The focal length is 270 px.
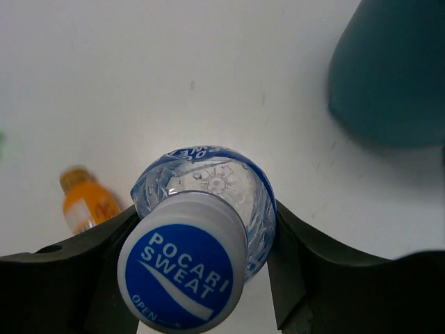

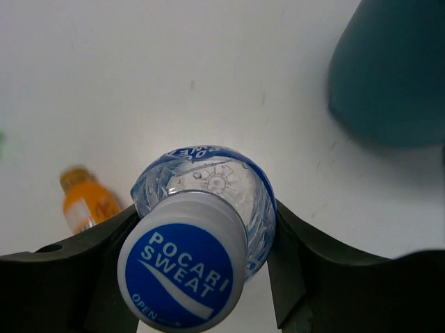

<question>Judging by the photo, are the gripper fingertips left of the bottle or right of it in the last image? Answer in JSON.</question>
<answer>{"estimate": "right"}</answer>
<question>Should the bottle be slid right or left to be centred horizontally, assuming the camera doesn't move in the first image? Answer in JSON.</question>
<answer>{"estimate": "right"}</answer>
